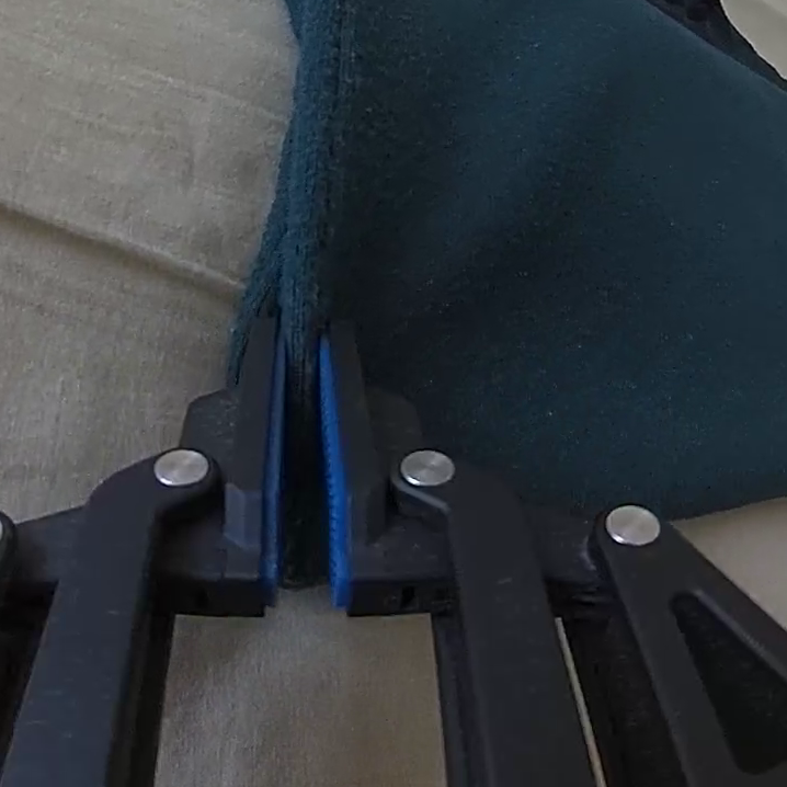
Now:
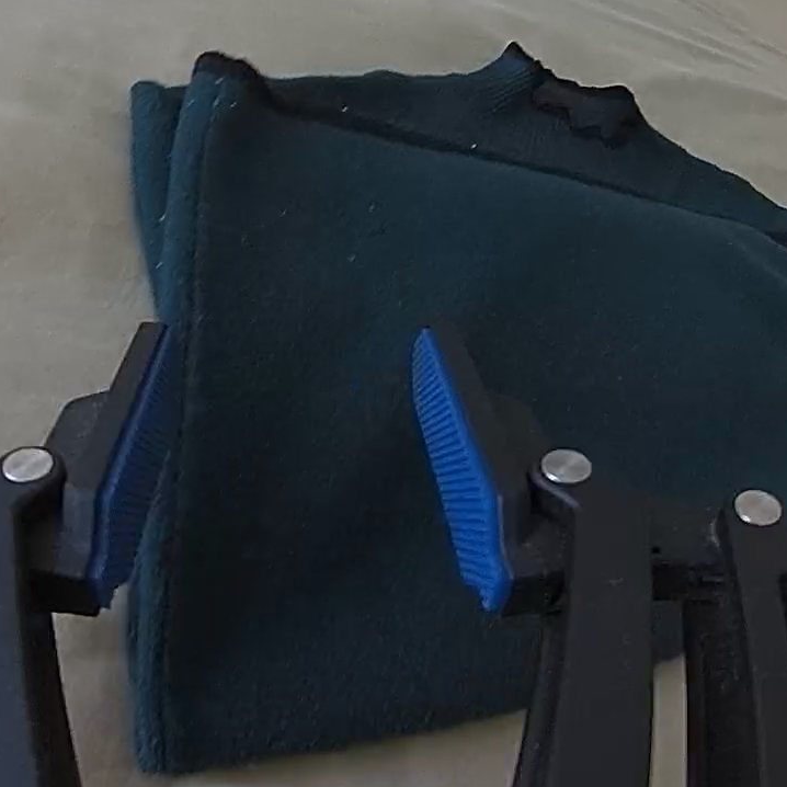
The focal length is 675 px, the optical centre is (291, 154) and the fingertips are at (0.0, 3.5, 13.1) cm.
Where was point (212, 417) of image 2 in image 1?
[369, 90]
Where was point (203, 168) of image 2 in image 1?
out of view
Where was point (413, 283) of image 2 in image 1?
[545, 33]
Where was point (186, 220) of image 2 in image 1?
out of view
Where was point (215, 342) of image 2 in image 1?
[369, 23]
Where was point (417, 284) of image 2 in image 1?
[548, 35]
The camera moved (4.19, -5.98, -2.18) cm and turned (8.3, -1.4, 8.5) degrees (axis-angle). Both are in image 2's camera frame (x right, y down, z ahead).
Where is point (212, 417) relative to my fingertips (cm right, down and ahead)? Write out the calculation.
Match in image 1: (369, 90)
Lens distortion: too large to triangulate
Depth ≈ 17.3 cm
Right of the camera ≈ -2.2 cm
Down from the camera ≈ 7.2 cm
From the fingertips = (right, down, depth) - fingertips = (-2.2, 7.2, 17.3) - (0.0, 3.5, 13.1) = (-2.2, 3.7, 4.2) cm
Would closing now pinch that exact spot? no
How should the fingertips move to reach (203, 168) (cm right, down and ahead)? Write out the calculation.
Match in image 1: out of view, so can't triangulate
Depth ≈ 22.9 cm
Right of the camera = (x - centre x) × depth / focal length = (203 - 291) × 22.9 / 675 = -3.0 cm
Down from the camera = (y - centre y) × depth / focal length = (168 - 154) × 22.9 / 675 = 0.5 cm
From the fingertips = (right, down, depth) - fingertips = (-3.0, 0.5, 22.9) - (0.0, 3.5, 13.1) = (-3.0, -3.0, 9.8) cm
Would closing now pinch that exact spot? no
